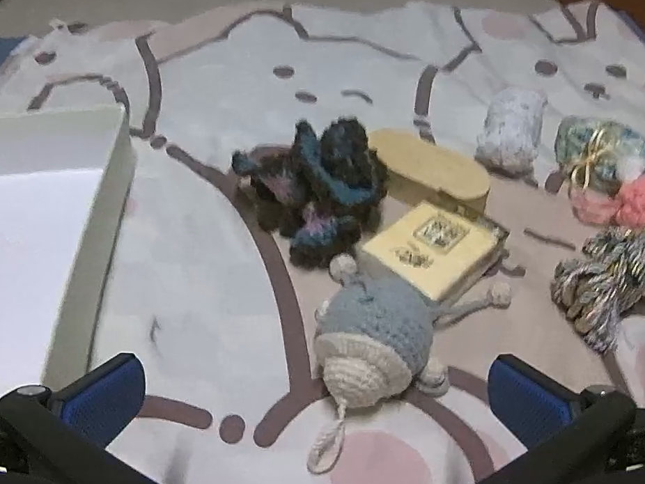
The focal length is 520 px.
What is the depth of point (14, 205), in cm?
30.7
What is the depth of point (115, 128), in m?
0.296
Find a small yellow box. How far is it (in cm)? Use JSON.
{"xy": [429, 248], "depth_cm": 26.9}
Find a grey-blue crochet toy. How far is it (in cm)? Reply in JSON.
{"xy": [373, 329], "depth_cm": 21.1}
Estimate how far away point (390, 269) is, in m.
0.261
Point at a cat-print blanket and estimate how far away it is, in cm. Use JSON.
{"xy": [206, 287], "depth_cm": 27.6}
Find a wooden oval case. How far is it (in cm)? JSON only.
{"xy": [432, 165], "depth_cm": 32.8}
